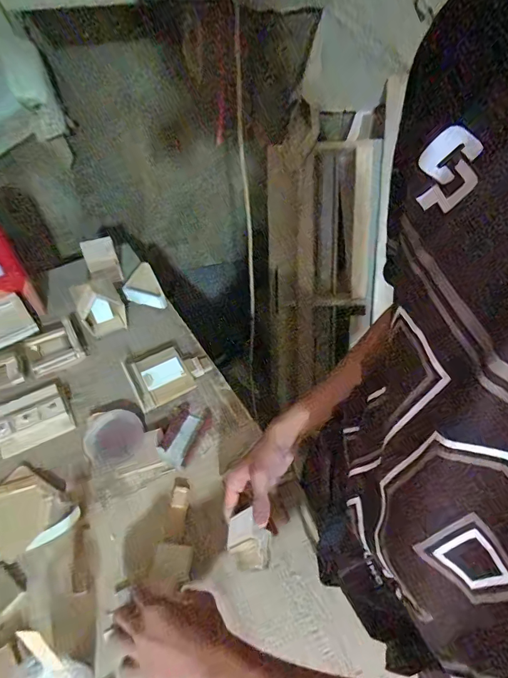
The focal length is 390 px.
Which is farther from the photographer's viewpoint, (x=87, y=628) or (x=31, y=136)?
(x=31, y=136)

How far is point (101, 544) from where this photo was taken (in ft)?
1.859

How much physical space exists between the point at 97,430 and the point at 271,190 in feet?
2.804

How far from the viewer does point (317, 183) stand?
49.47 inches

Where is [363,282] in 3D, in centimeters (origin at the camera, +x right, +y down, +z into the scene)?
(39.3, -20.2, 142.3)

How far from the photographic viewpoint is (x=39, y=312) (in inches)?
33.32

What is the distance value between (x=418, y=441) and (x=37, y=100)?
105.7cm

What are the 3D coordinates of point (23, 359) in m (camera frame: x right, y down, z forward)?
(-0.444, 0.039, 0.740)

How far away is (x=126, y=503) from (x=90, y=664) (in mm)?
198

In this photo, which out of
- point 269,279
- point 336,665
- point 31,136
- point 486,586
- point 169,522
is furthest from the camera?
point 269,279

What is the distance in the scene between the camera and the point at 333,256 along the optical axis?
1.392 m

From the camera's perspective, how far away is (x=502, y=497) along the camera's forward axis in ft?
0.648

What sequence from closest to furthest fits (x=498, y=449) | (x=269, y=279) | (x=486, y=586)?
1. (x=498, y=449)
2. (x=486, y=586)
3. (x=269, y=279)

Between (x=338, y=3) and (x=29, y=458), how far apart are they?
1.149 meters

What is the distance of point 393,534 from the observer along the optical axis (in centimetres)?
26.6

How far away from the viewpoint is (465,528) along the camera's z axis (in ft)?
0.722

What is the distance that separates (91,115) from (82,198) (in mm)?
288

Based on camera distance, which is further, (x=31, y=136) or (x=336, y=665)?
(x=31, y=136)

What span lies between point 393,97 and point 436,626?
136.2cm

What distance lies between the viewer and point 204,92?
900mm

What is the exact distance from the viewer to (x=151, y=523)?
0.591 metres

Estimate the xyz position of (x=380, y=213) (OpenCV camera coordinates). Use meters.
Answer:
(0.422, -0.419, 1.321)

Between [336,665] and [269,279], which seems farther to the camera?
[269,279]
